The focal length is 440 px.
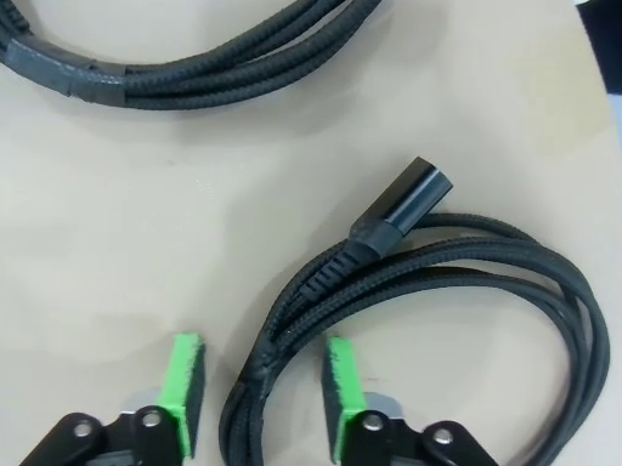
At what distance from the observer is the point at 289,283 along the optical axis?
5.47 inches

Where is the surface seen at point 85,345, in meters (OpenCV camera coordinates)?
(-0.083, 0.041, 0.144)

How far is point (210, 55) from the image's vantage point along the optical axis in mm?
111

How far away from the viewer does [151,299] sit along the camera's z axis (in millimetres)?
142

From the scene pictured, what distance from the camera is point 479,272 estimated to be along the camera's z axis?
0.469 ft

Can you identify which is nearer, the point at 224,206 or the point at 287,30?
the point at 287,30

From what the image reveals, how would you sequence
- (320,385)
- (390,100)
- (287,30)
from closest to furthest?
1. (287,30)
2. (390,100)
3. (320,385)

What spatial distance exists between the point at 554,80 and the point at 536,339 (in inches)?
4.00

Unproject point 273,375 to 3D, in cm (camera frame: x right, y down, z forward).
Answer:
(-1.2, 4.7, 14.1)

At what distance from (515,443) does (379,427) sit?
127mm

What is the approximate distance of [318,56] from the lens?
114 mm

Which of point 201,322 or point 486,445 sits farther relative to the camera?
point 486,445

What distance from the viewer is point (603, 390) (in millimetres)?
175

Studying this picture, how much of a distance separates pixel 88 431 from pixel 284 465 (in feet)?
0.341

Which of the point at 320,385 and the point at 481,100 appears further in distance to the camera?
the point at 320,385

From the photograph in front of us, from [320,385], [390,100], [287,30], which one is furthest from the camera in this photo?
[320,385]

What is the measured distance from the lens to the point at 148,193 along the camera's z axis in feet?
0.436

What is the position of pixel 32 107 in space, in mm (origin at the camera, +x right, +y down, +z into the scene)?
(-92, -42, 121)

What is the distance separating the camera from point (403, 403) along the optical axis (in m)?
0.162

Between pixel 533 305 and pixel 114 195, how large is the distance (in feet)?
0.518

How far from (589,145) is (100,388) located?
8.24 inches

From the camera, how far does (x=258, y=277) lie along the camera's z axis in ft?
0.470

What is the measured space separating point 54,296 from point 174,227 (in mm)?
54
